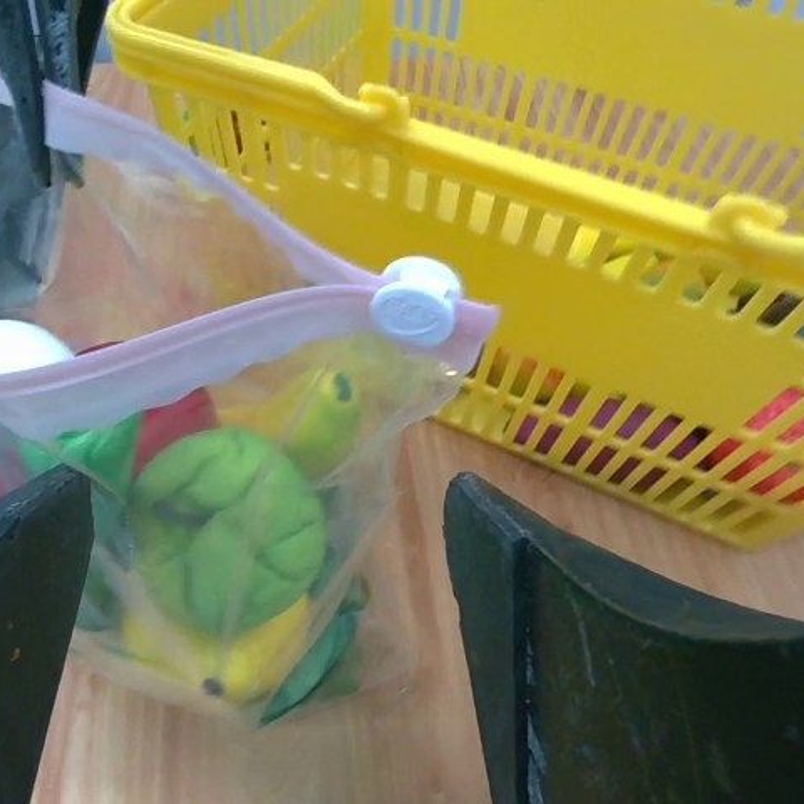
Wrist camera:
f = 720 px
Question: What distance lies between the red fruit at column 769, row 484 and the tips of the gripper? In mm, please.
Answer: 341mm from the fingertips.

